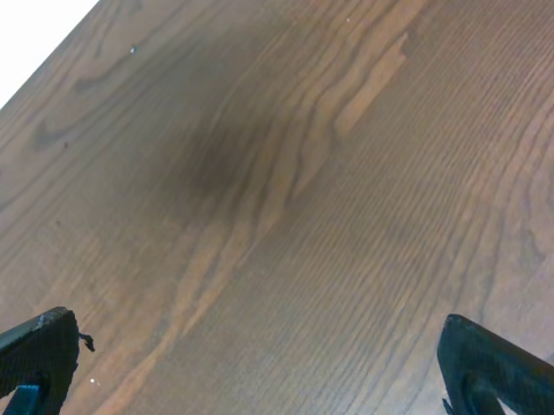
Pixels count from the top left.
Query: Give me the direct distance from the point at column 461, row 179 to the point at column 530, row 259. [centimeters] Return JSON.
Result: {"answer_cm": 7.8}
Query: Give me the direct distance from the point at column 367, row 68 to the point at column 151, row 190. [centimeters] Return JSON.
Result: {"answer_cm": 23.8}
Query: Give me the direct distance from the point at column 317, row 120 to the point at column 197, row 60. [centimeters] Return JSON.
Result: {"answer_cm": 14.9}
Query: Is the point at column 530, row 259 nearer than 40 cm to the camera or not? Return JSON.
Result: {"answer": true}
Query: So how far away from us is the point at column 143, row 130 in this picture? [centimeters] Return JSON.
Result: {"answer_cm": 38.1}
